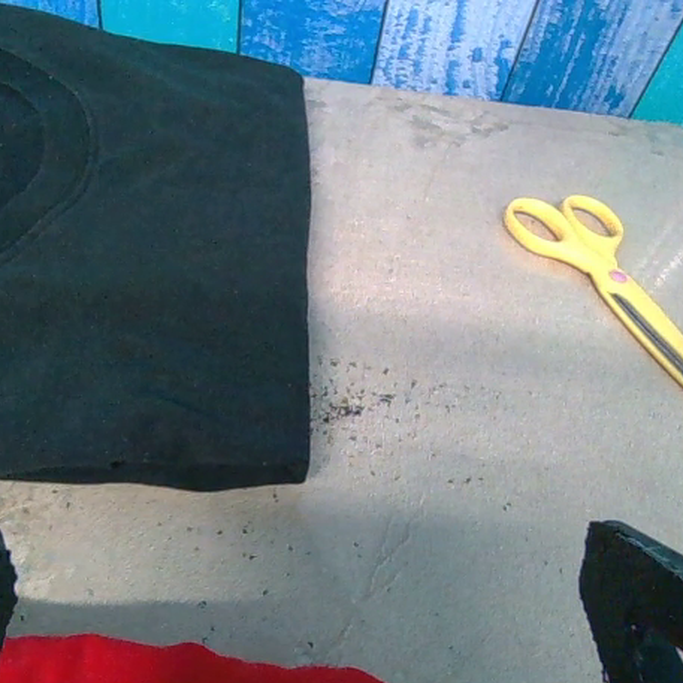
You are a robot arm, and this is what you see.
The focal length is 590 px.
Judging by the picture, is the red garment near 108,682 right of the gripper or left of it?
left
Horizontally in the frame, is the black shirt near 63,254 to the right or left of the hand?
left
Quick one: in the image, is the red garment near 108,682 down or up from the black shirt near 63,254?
down
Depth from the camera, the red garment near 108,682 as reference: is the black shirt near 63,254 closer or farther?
farther
